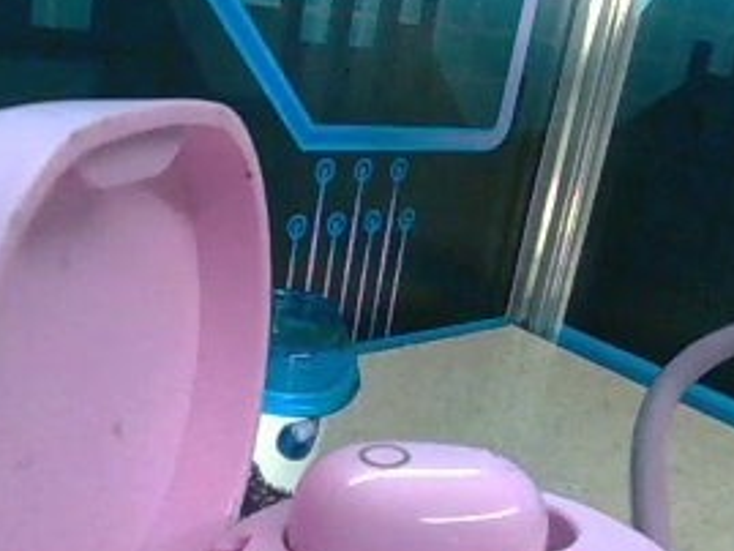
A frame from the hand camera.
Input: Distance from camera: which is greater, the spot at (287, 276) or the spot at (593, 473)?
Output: It would be the spot at (287, 276).
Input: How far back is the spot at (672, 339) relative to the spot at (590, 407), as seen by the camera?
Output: That's about 0.130 meters.
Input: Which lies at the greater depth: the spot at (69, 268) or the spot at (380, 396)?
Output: Looks like the spot at (380, 396).
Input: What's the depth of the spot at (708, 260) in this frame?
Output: The spot at (708, 260) sits about 0.841 meters away.
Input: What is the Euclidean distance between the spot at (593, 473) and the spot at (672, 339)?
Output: It's about 0.264 meters.
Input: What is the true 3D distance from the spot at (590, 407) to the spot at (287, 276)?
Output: It comes to 0.232 meters.
